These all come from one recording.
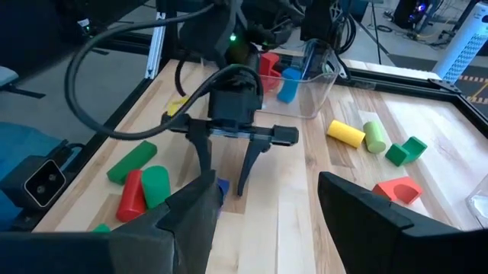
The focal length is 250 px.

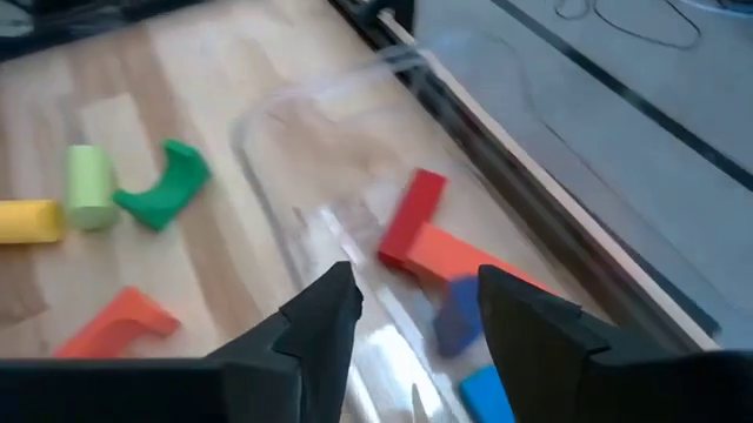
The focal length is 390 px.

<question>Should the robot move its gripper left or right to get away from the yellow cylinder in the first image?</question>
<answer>Left.</answer>
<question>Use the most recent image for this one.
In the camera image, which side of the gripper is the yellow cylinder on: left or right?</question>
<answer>Left.</answer>
